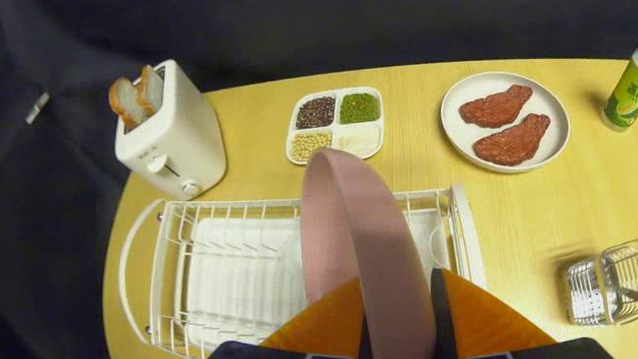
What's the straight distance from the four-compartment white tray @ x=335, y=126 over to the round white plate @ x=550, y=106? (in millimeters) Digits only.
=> 349
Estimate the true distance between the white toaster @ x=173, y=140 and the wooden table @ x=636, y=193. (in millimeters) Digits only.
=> 654
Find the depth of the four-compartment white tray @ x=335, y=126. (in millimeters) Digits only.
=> 491
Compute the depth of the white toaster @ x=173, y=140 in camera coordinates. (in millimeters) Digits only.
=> 393
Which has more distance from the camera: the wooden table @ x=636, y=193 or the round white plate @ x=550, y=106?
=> round white plate
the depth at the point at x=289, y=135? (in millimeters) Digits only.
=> 508
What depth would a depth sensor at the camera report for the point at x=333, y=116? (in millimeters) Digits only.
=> 503
